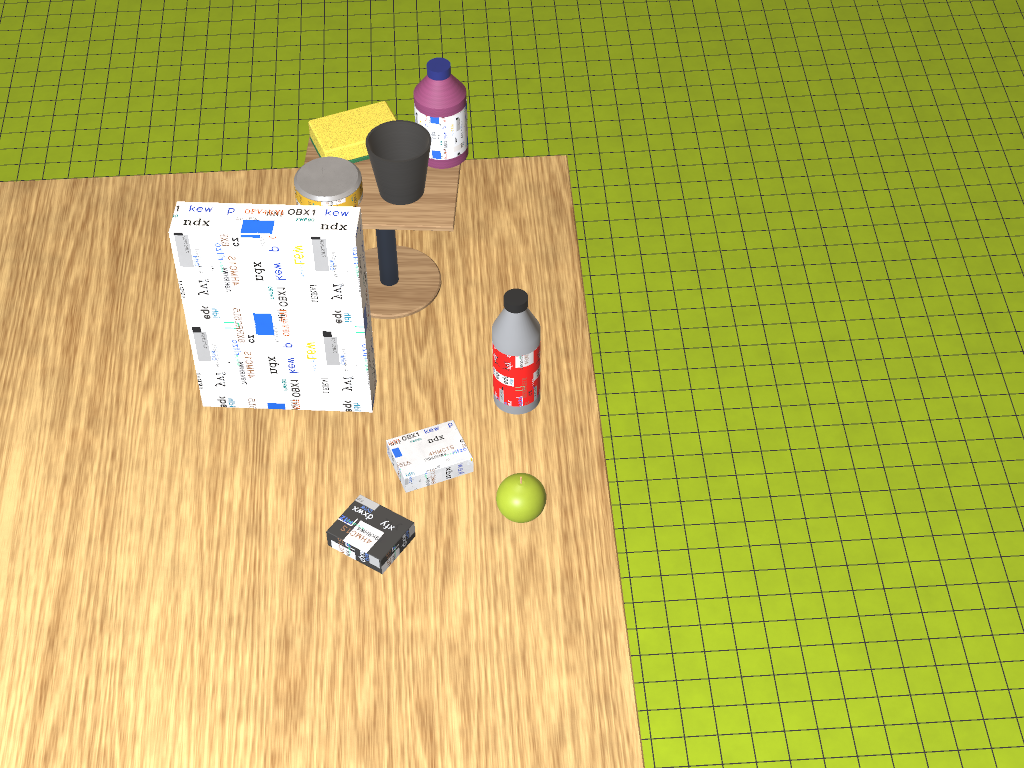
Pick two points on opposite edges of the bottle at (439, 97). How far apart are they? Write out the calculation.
Real span ≈ 14.6 cm
Edge pixels: (438, 58), (442, 168)
Apparent span = √((442 - 438)² + (168 - 58)²) = 110 px
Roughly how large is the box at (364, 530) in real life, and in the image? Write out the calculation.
Real span ≈ 8.7 cm
Edge pixels: (339, 517), (402, 550)
Apparent span = √((402 - 339)² + (550 - 517)²) = 71 px
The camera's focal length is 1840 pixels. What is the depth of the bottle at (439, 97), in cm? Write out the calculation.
Depth = focal length × real span / apparent span = 1840 × 14.6 / 110 = 244.2 cm
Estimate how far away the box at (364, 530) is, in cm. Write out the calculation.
Depth = focal length × real span / apparent span = 1840 × 8.7 / 71 = 225.5 cm
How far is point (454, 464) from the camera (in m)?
2.251
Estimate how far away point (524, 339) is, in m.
2.248
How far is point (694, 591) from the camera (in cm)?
291.7
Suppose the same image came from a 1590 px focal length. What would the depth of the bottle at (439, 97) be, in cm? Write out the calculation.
Depth = focal length × real span / apparent span = 1590 × 14.6 / 110 = 211.0 cm
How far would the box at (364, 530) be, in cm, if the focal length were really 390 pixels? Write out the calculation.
Depth = focal length × real span / apparent span = 390 × 8.7 / 71 = 47.8 cm
